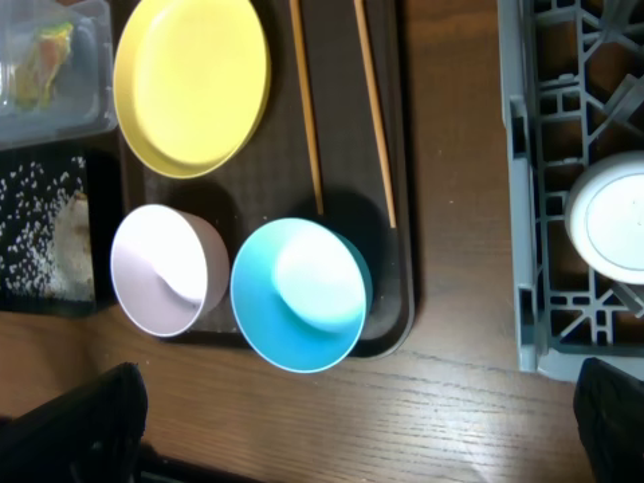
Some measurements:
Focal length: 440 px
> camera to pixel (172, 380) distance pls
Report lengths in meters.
The depth is 0.471 meters.
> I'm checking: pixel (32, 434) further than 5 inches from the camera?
no
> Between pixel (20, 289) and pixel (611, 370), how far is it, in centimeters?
Somewhere around 66.4 centimeters.
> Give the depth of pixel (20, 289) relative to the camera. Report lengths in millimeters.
578 millimeters or so.
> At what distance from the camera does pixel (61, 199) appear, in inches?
I'd say 20.8 inches.
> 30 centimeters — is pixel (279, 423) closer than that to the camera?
no
